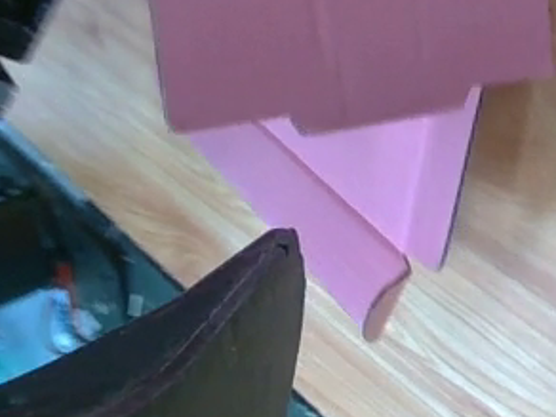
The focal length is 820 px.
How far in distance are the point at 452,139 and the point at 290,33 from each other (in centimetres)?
6.7

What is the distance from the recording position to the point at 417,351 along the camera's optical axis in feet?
0.873

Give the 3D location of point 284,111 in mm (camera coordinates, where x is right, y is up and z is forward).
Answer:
(2, 16, 132)

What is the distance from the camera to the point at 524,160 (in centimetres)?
19.5

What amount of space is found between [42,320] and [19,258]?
0.076 m

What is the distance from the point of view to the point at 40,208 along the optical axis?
530 millimetres

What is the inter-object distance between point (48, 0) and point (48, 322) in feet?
1.242

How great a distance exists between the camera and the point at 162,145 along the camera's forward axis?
14.94 inches

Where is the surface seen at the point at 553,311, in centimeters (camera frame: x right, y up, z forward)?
(7.2, -2.7, 20.5)

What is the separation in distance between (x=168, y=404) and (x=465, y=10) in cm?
9.4

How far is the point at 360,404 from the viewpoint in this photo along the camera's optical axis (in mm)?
313

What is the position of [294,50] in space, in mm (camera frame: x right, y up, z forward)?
(3, 25, 130)

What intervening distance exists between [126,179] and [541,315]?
269mm

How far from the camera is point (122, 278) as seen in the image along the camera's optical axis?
0.476 m

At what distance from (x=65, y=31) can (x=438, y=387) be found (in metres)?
0.270

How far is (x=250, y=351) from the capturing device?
4.48 inches

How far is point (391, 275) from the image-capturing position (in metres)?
0.204

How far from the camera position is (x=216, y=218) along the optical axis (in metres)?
0.360

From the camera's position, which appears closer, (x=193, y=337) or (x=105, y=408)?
(x=105, y=408)
